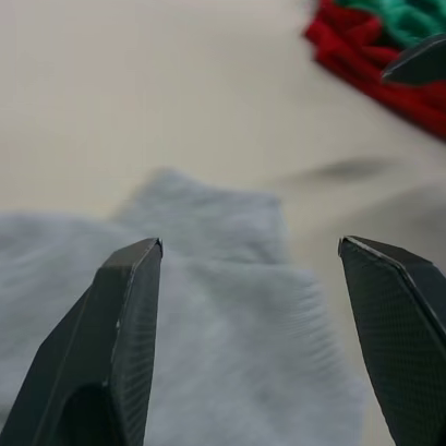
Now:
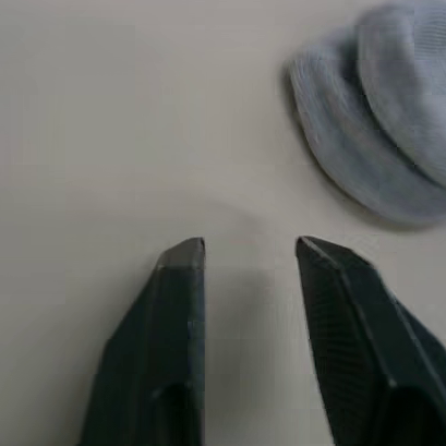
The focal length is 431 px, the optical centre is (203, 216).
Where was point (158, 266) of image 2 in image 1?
on the gripper
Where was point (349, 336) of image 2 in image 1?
on the gripper
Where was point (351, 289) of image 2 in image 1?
on the gripper
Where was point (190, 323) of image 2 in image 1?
on the gripper
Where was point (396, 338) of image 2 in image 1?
on the gripper
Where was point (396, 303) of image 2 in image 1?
on the gripper
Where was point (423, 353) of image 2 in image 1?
on the gripper
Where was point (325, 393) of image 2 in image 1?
on the gripper
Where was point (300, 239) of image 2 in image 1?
on the gripper
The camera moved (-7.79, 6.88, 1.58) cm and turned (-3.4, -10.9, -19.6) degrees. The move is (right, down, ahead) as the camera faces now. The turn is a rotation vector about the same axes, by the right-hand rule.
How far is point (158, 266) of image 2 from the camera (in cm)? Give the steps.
Same point in image 1: it moves with the camera, so can't triangulate
Estimated depth ~ 7.6 cm
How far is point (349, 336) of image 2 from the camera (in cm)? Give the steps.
Same point in image 1: it moves with the camera, so can't triangulate
Estimated depth ~ 6.5 cm
